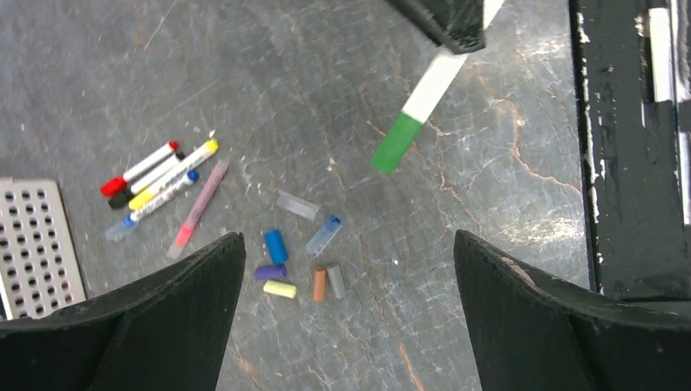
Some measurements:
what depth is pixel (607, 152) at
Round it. 29 cm
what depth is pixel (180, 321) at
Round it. 9 cm
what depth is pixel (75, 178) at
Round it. 42 cm
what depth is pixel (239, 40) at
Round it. 35 cm
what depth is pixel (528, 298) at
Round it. 8 cm
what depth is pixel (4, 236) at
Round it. 36 cm
